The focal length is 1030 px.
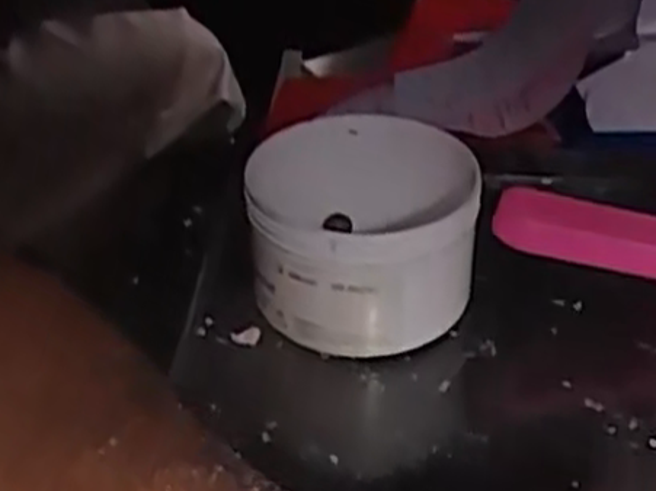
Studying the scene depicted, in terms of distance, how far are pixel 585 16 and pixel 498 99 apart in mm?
119

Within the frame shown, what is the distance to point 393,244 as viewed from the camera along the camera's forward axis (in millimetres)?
372

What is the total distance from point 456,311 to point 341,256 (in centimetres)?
5.9

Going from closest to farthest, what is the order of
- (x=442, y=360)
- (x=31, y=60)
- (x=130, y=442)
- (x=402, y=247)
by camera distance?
(x=130, y=442) → (x=402, y=247) → (x=442, y=360) → (x=31, y=60)

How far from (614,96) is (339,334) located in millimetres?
270

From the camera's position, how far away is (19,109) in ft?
3.441

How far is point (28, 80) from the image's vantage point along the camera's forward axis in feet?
3.453

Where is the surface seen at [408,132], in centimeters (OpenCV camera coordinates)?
(3.4, -4.7, 43.1)

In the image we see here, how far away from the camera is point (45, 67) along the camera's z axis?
3.462 ft

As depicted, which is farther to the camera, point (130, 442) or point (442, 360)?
point (442, 360)

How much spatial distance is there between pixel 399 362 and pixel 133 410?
6.15 inches

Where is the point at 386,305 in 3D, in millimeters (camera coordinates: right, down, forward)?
(22, 23, 386)

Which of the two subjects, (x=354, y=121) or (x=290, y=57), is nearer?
(x=354, y=121)

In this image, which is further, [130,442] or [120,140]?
[120,140]

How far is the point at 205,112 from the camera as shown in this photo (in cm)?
108.0

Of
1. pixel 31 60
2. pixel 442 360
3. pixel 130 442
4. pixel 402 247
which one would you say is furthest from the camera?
pixel 31 60

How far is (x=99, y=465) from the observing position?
25.3 centimetres

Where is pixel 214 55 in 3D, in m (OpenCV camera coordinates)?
(-0.122, -0.204, 1.110)

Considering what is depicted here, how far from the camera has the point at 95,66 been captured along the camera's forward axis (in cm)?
106.3

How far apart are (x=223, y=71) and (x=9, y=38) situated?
0.727 feet

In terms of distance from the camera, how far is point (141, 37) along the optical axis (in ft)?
3.545

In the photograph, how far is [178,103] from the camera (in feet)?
3.533

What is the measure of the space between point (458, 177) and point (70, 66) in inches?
28.67
